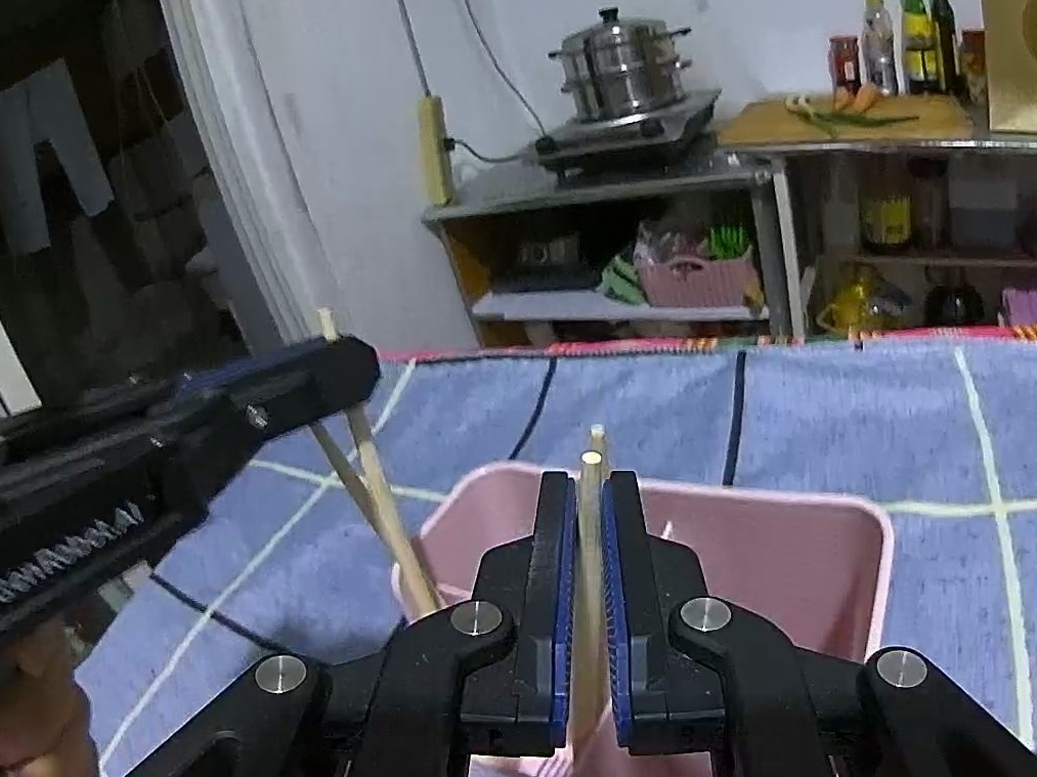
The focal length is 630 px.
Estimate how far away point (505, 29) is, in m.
1.55
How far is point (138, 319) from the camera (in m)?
2.78
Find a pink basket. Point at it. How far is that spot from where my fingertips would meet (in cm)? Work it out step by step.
Where the fingertips would meet: pixel (586, 508), depth ~ 12.9 cm
Pink basket: pixel (685, 282), depth ~ 118.2 cm
Ahead = object depth - fingertip depth = 118.2 - 12.9 = 105.3 cm
Right of the fingertips ~ 19.6 cm
Down from the fingertips ~ -13.5 cm
Total distance = sqrt(ahead**2 + right**2 + down**2) = sqrt(105.3**2 + 19.6**2 + (-13.5)**2) = 108.0 cm
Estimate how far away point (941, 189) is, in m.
1.17
